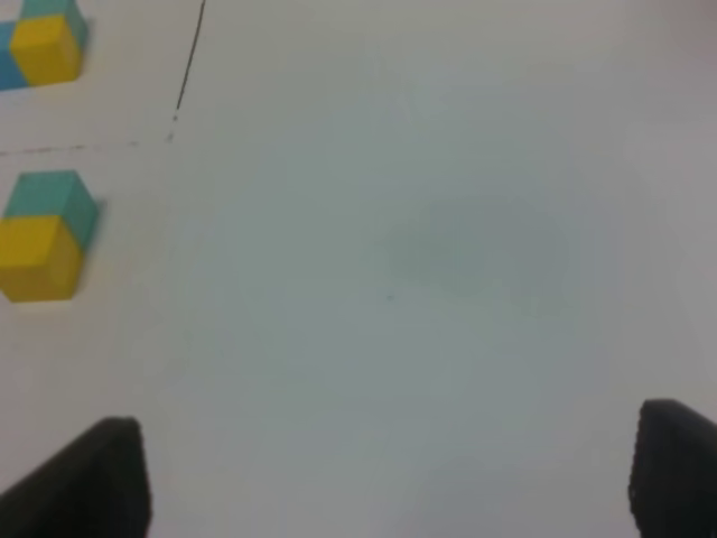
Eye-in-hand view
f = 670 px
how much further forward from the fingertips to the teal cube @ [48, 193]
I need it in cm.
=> 25.4 cm
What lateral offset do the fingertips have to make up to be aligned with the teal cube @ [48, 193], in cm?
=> 16.8 cm left
